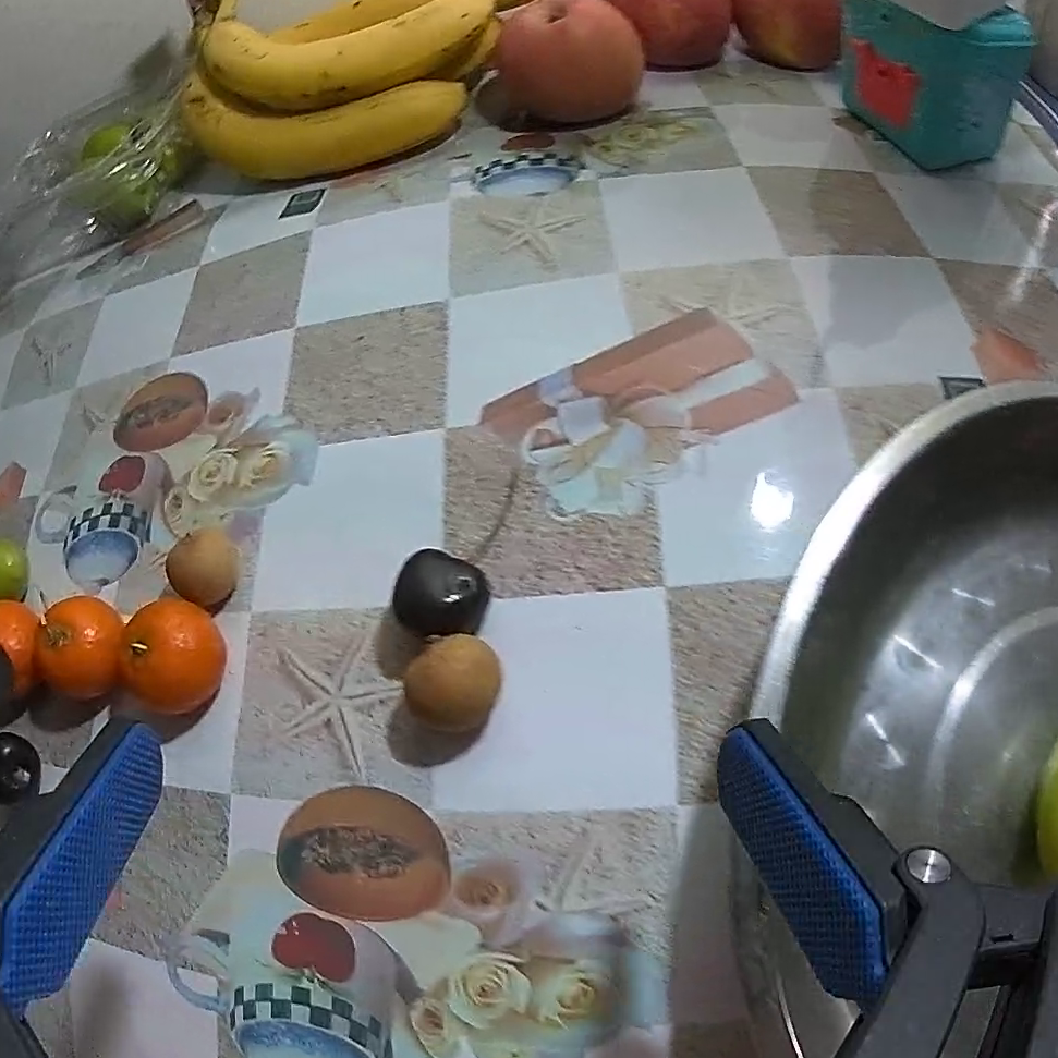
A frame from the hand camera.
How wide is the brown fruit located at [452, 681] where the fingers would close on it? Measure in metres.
0.024m

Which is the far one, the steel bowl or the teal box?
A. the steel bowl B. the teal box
B

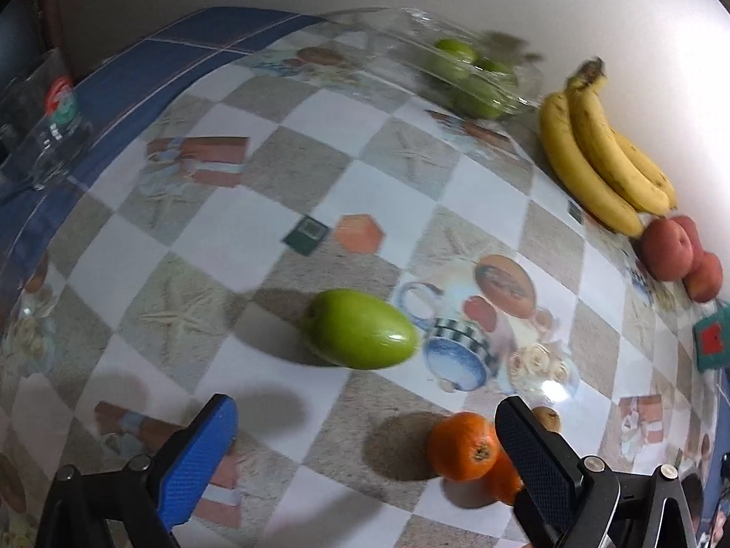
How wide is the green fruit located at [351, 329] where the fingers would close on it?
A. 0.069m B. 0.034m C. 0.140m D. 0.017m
B

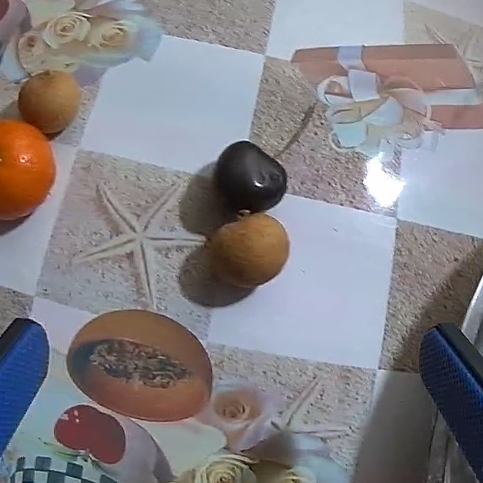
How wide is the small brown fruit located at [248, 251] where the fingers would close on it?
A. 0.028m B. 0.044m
A

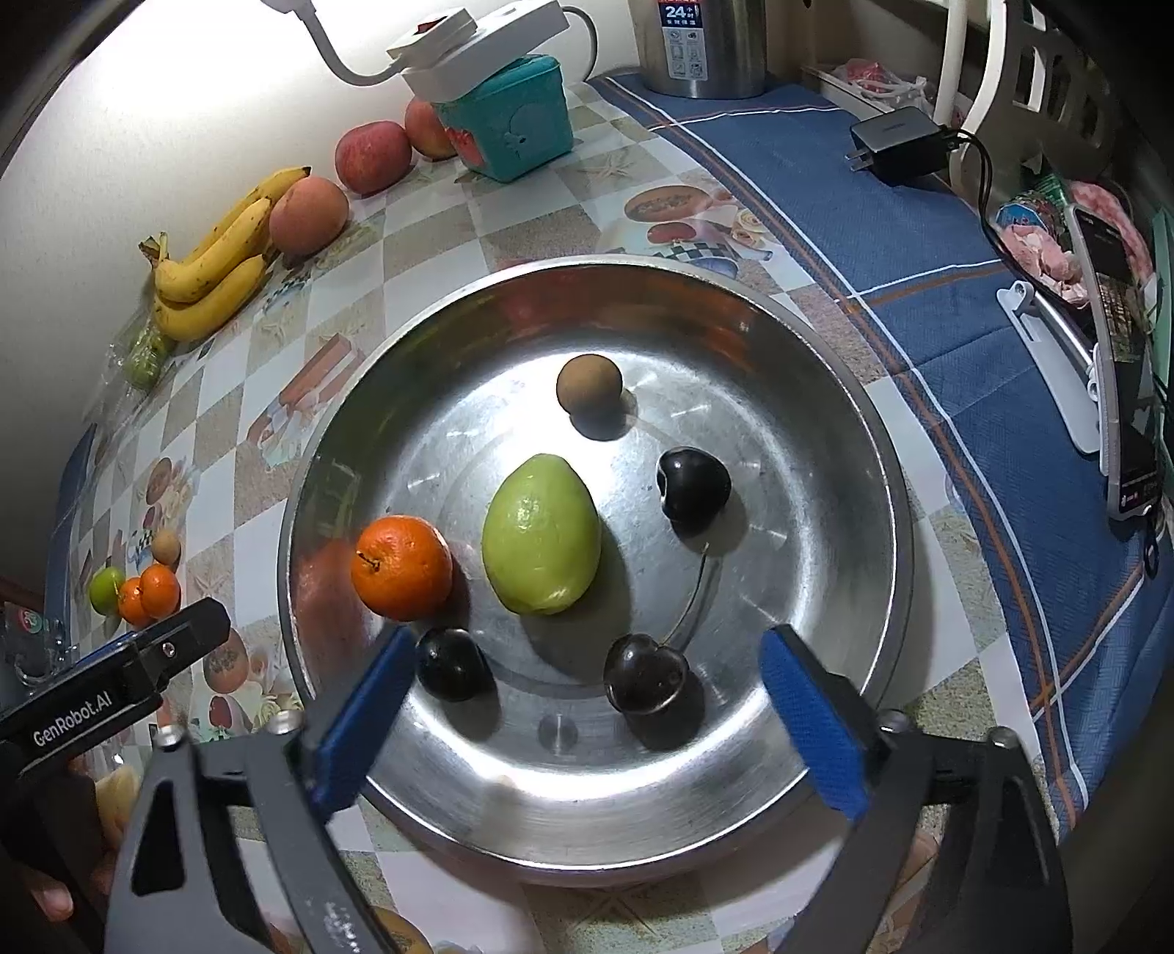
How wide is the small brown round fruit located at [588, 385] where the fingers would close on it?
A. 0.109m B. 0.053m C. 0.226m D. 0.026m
D

